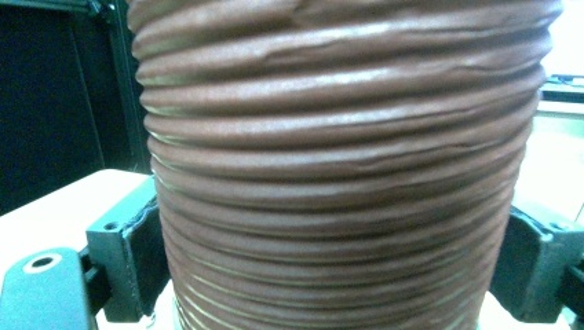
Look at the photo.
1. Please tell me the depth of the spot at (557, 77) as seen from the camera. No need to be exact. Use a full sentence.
The scene depth at the spot at (557, 77) is 1567 millimetres.
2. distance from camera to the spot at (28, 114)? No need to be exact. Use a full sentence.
The camera is separated from the spot at (28, 114) by 1064 millimetres.
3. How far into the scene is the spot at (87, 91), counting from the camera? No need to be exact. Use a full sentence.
The camera's distance to the spot at (87, 91) comes out to 1269 millimetres.
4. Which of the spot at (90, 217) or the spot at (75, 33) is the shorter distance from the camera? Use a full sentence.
Looking at the spot at (90, 217) and the spot at (75, 33), the camera sits closer to the spot at (90, 217).
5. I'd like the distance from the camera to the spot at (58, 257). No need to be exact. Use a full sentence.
Seen from the camera, the spot at (58, 257) lies at a depth of 63 millimetres.
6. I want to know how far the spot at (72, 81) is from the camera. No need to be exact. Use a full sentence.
The depth of the spot at (72, 81) is 1199 millimetres.
